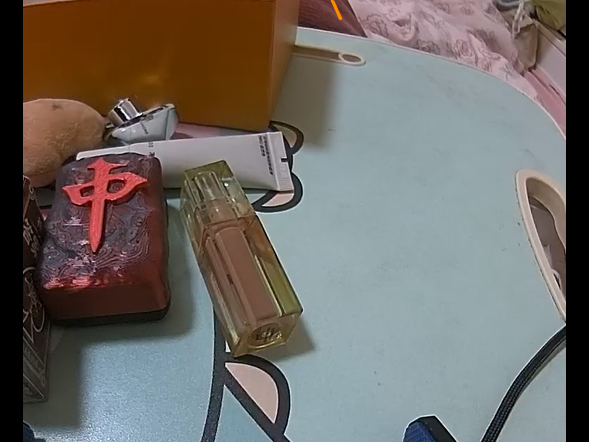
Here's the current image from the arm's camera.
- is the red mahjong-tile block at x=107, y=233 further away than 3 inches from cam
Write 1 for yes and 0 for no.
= 1
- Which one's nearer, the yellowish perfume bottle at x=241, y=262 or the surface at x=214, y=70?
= yellowish perfume bottle at x=241, y=262
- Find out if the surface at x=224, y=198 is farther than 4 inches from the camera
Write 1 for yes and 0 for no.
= 1
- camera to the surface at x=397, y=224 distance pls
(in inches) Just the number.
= 6.9
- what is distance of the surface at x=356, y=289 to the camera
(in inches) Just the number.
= 5.8
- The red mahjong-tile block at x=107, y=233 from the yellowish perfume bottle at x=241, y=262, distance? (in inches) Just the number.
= 1.6
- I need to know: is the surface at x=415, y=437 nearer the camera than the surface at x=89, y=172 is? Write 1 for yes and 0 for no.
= 1
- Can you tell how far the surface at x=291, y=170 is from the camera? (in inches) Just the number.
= 7.4
